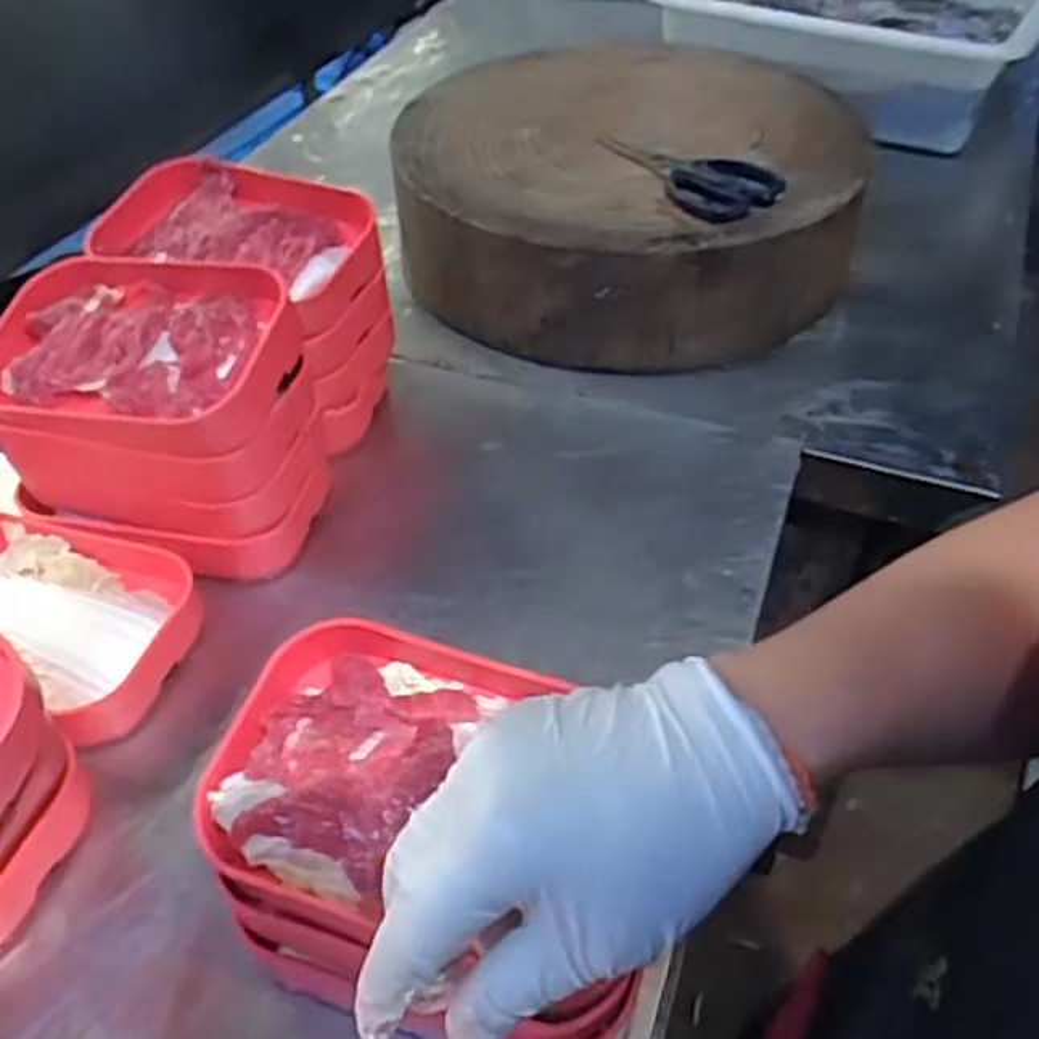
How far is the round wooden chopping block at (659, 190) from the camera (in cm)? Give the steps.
Opposite edges: (391, 172), (870, 172)
Actual size ~ 42.1 cm
Size in pixels = 870 - 391 = 479 px
Focal length ~ 1010 px
Distance from the camera = focal length * actual size / size in pixels = 1010 * 42.1 / 479 = 88.8 cm
